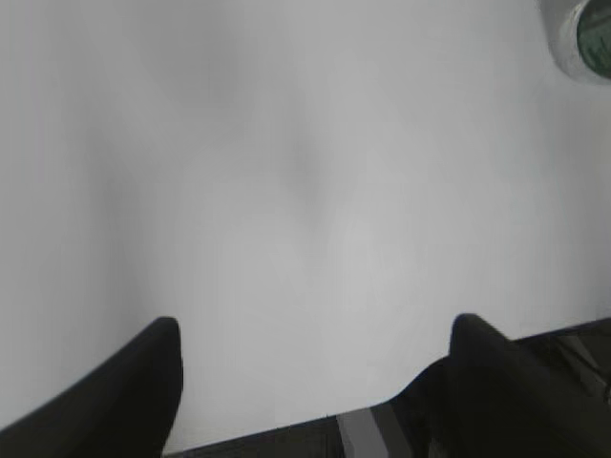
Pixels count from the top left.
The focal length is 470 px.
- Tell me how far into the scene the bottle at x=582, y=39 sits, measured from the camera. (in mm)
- 300 mm.
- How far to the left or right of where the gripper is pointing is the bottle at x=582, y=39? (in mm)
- Right: 172 mm.
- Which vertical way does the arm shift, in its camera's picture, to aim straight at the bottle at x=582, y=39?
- Up.
